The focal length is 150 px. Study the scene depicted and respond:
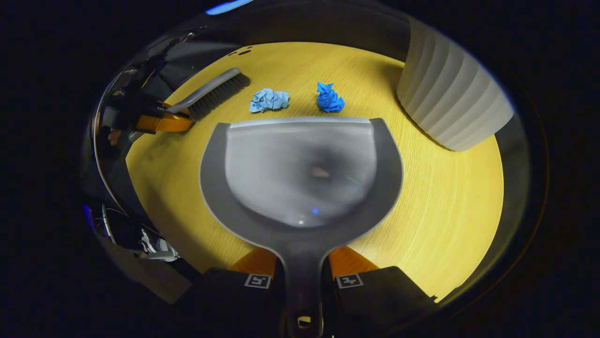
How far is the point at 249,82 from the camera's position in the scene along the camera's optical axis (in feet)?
0.761

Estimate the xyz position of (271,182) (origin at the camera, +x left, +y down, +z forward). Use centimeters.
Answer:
(3.2, 1.3, 16.2)

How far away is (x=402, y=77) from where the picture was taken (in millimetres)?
150

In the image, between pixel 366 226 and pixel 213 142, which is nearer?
pixel 366 226

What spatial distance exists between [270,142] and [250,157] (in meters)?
0.031

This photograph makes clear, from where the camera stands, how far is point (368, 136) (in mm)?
166

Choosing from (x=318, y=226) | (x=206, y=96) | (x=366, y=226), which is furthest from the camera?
(x=206, y=96)

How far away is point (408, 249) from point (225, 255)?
216 mm

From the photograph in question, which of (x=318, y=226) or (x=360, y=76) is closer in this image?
(x=318, y=226)

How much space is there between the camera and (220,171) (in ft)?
0.512

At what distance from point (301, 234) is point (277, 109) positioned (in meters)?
0.188

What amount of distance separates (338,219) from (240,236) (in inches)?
3.82

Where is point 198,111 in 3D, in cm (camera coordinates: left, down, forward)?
(18.8, -12.8, 20.3)

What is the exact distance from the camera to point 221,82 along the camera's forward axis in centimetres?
19.6

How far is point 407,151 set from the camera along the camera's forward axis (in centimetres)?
15.6

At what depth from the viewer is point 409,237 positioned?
121mm

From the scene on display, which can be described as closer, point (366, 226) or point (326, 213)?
point (366, 226)

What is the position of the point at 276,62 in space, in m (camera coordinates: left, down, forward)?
(0.061, -0.318, 0.277)

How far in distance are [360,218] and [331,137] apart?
0.348 ft

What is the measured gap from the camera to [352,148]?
0.165 meters

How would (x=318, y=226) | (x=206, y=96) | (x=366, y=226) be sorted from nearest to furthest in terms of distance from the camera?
(x=366, y=226), (x=318, y=226), (x=206, y=96)

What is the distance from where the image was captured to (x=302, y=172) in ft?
0.534

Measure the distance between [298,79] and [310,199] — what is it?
0.240 metres
